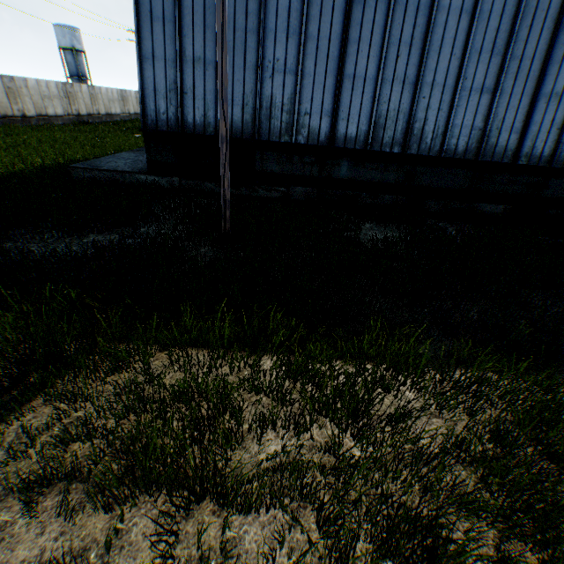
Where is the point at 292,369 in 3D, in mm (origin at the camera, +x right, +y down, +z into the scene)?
(138, 1195, 3844)

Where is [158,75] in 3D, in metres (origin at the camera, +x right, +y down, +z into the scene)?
(-4.49, -7.50, 10.23)

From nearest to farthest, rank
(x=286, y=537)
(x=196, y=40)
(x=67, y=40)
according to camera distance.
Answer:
(x=286, y=537) → (x=196, y=40) → (x=67, y=40)

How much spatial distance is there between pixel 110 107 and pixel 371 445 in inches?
1813

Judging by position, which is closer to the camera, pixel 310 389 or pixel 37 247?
pixel 310 389

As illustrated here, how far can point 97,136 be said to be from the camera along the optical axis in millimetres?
22969

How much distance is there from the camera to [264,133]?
1080 centimetres

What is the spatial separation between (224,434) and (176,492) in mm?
665

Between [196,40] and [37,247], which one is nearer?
[37,247]

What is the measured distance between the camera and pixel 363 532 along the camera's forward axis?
2.63 metres

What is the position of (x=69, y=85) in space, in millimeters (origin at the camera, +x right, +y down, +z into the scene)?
(-21638, -19936, 28672)

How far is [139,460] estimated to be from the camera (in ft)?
8.74

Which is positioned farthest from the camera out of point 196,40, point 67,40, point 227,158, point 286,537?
point 67,40

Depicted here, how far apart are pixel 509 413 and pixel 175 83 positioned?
516 inches

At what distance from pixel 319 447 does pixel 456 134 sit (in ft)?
40.6

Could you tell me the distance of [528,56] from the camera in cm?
995

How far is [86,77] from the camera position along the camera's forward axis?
55.4 m

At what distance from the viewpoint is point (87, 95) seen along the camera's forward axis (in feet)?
103

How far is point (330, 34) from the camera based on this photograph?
9812mm

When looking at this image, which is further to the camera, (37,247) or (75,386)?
(37,247)

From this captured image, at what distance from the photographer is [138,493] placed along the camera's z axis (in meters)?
2.74

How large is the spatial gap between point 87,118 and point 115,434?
40169 millimetres

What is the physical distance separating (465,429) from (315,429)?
194 cm
